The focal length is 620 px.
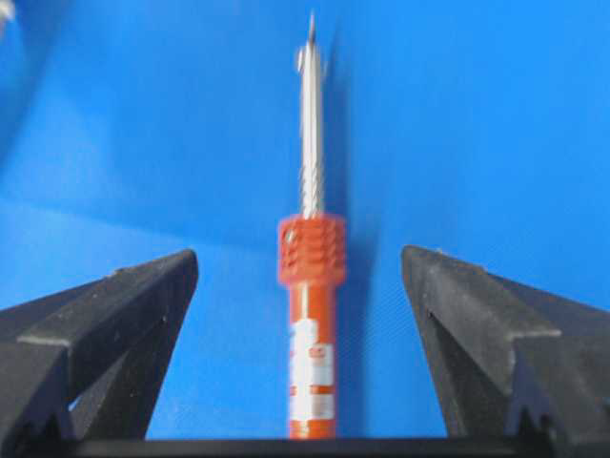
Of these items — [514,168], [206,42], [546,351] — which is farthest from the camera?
[206,42]

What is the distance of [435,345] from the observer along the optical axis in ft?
0.44

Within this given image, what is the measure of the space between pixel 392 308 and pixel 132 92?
0.14m

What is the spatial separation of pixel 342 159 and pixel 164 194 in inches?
2.92

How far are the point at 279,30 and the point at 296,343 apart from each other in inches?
5.32

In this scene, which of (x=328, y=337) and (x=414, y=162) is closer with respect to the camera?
(x=328, y=337)

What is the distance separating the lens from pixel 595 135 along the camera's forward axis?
24.1 cm

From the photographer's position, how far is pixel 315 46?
0.25 m

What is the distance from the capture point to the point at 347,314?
0.23 metres

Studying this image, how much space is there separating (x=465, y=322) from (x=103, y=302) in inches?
2.44

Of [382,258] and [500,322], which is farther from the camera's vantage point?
[382,258]

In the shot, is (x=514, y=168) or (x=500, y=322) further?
(x=514, y=168)

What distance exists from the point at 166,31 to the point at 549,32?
0.16 metres

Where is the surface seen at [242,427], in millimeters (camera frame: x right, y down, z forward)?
(-22, 70, 228)

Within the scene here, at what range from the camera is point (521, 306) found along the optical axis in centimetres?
9.7

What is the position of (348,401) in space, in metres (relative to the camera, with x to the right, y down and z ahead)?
(0.017, 0.060, 0.226)

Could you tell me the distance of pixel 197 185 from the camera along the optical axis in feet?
0.83

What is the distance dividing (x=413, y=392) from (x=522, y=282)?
58mm

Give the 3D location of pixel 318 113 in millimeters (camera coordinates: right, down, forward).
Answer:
(7, -49, 242)

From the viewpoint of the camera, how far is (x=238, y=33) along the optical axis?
267 mm

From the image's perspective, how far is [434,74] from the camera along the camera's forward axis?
9.94 inches

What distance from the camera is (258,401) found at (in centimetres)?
23.0

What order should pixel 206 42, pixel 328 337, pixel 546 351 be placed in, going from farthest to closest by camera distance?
pixel 206 42 > pixel 328 337 > pixel 546 351
